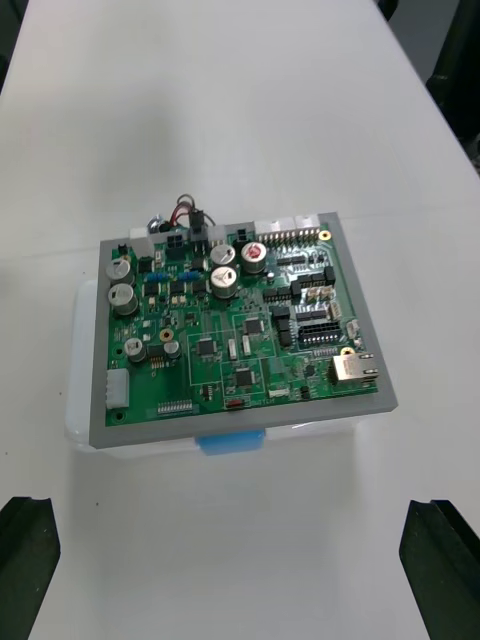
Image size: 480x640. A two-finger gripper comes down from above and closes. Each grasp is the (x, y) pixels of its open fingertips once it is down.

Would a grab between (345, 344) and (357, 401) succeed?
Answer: Yes

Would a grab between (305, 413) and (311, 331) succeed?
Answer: No

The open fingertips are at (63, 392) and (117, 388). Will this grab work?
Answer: No

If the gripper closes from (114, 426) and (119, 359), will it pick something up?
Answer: No

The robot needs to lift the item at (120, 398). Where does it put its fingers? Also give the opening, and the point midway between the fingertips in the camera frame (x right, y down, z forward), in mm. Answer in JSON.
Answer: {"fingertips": [[92, 393], [147, 387]], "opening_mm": 35, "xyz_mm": [-74, 45, 254]}

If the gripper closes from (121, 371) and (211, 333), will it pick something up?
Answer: No

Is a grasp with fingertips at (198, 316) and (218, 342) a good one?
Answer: No

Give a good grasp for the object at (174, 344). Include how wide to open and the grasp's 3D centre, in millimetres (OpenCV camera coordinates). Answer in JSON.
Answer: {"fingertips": [[165, 329], [182, 374]], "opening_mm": 36, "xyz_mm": [-41, 20, 264]}

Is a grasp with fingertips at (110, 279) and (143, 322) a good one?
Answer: No

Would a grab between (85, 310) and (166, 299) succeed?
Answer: Yes

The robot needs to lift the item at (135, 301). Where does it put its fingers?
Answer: [[87, 316], [164, 290]]

